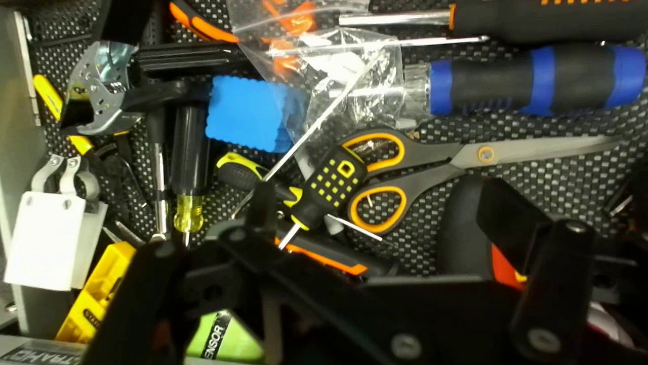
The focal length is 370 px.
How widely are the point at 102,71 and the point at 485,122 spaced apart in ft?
1.05

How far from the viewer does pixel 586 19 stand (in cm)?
24.4

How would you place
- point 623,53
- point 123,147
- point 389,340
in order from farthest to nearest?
point 123,147 → point 623,53 → point 389,340

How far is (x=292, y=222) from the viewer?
0.992 feet

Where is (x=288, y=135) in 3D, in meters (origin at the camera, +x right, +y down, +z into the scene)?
(-0.030, -0.040, 0.306)

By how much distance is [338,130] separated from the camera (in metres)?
0.31

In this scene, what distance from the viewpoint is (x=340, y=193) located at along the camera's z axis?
11.45 inches

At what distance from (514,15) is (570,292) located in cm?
23.5

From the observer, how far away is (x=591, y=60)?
0.810 feet

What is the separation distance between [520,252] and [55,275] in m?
0.35

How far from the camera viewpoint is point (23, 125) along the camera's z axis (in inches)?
13.52

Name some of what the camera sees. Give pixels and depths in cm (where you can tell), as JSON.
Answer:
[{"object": "blue-and-black handle", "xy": [506, 81], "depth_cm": 26.2}, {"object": "stubby screwdriver", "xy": [332, 185], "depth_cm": 29.1}, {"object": "plastic bag", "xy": [349, 66]}, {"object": "blue block", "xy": [247, 111], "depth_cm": 29.7}]

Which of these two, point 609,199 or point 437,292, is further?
point 609,199

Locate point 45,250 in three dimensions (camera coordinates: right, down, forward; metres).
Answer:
(-0.233, 0.056, 0.310)

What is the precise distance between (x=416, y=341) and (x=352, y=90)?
9.73 inches

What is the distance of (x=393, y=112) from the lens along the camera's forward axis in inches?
11.60

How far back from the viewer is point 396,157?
0.982 ft

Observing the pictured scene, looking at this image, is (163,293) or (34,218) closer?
(163,293)
